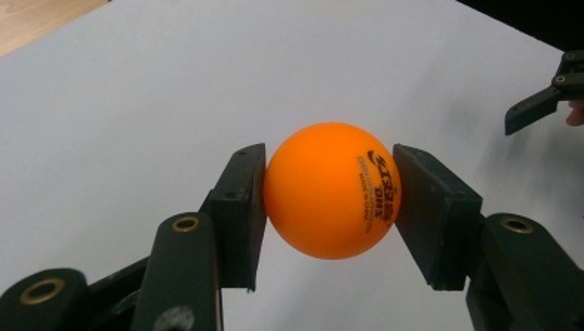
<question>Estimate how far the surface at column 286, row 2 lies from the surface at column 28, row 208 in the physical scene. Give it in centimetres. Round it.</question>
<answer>30 cm</answer>
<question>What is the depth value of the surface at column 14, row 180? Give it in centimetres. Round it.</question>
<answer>21 cm</answer>
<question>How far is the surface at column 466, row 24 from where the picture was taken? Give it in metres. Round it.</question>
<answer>0.37 m</answer>
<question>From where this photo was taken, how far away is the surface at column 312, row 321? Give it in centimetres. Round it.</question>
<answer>19 cm</answer>
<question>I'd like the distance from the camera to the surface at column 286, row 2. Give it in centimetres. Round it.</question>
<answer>35 cm</answer>
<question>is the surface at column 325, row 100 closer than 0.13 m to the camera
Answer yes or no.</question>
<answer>No</answer>
